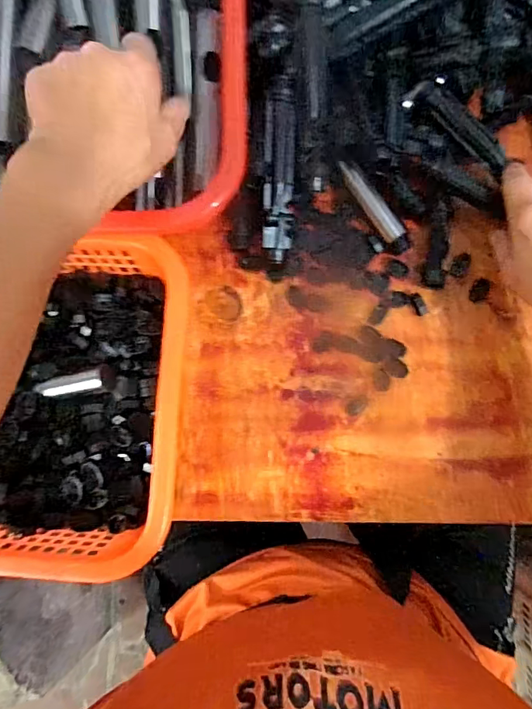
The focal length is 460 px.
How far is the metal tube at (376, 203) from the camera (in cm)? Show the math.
Edge pixels: (338, 160), (402, 245)
True size ≈ 9.5 cm
Apparent size = √((402 - 338)² + (245 - 160)²) = 106 px
Distance = focal length · true size / apparent size = 460 · 9.5 / 106 = 41.2 cm
